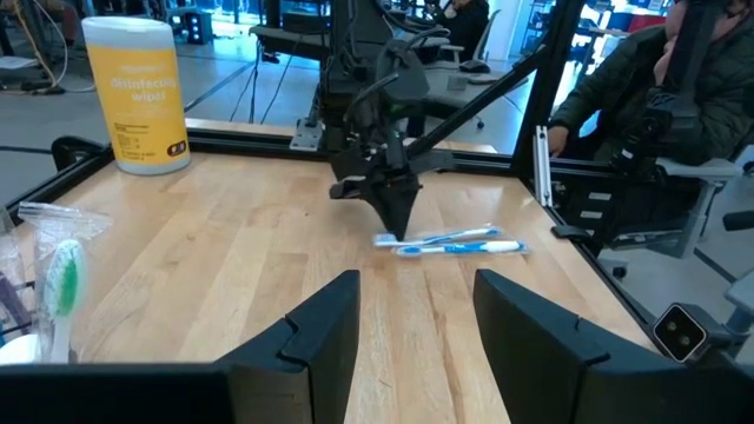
Q1. Gripper aimed at the toothbrush at (66, 271), within 5 cm? Answer yes or no.
A1. No.

Q2. Ignoring left-right and up-down, how far ahead of the fingers along the gripper's axis is the toothbrush at (66, 271)? Use cm. Just the number.
A2. 2.9

